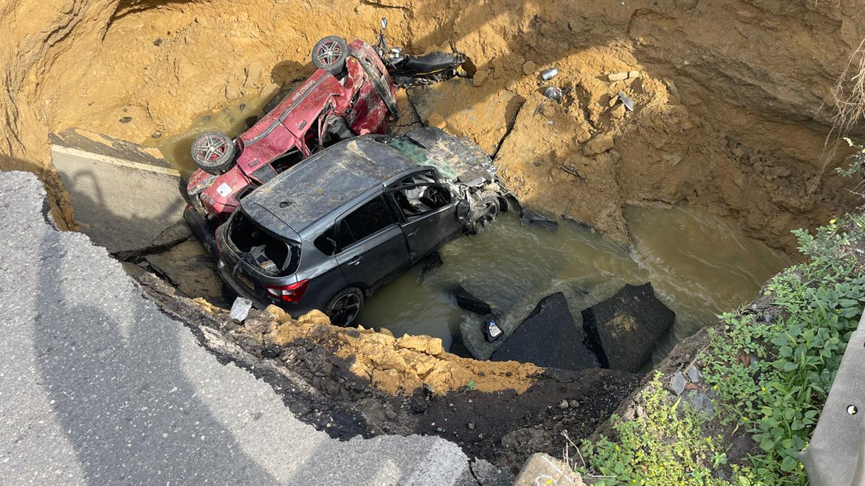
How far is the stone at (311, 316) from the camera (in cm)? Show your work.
Opposite edges: (297, 318), (330, 321)
Actual size ≈ 31.5 cm
Size in the image = √((330 - 297)² + (321 - 318)²) = 33 px
Focal length ≈ 520 px
Distance = focal length × actual size / size in the image = 520 × 31.5 / 33 = 496.4 cm
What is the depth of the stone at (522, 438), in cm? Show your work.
Opposite edges: (500, 441), (550, 439)
Actual size ≈ 35.7 cm
Size in the image = √((550 - 500)² + (441 - 439)²) = 50 px
Distance = focal length × actual size / size in the image = 520 × 35.7 / 50 = 371.3 cm
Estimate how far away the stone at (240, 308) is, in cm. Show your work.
Opposite edges: (246, 298), (234, 321)
Actual size ≈ 23.4 cm
Size in the image = √((246 - 234)² + (321 - 298)²) = 26 px
Distance = focal length × actual size / size in the image = 520 × 23.4 / 26 = 468.0 cm
